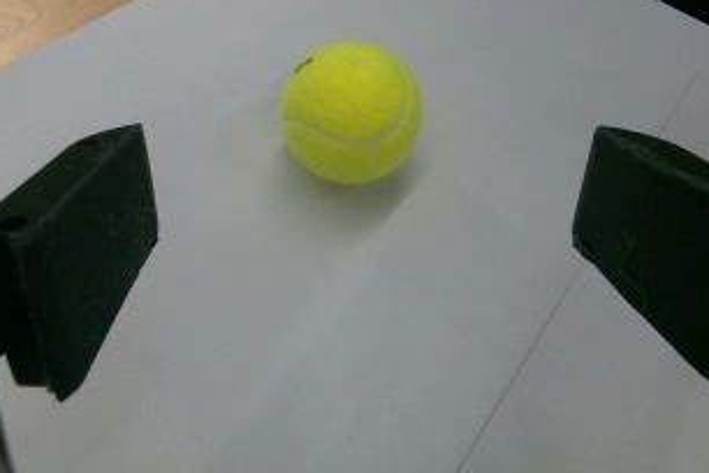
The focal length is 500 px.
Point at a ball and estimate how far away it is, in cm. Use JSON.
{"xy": [353, 112], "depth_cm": 20.7}
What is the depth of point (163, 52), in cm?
29.4
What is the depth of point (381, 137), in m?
0.21
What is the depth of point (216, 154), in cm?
25.7
